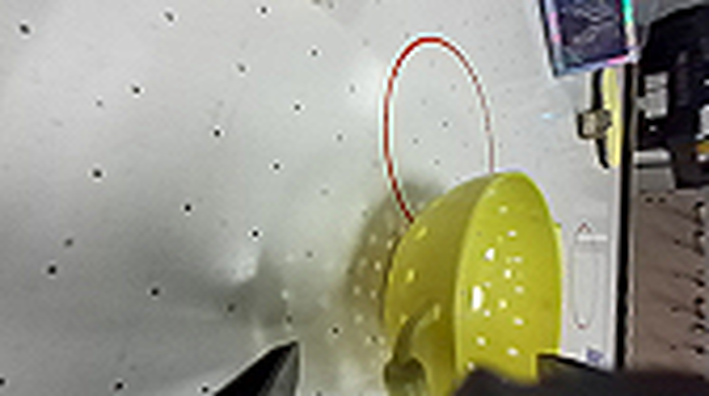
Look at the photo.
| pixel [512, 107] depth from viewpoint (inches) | 12.2 |
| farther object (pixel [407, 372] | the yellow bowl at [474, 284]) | yellow bowl at [474, 284] |
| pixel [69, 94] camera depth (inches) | 3.8 |
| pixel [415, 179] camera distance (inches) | 8.1 |
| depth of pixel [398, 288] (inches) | 5.7 |
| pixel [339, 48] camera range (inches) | 6.6 |
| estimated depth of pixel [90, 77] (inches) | 3.9 |
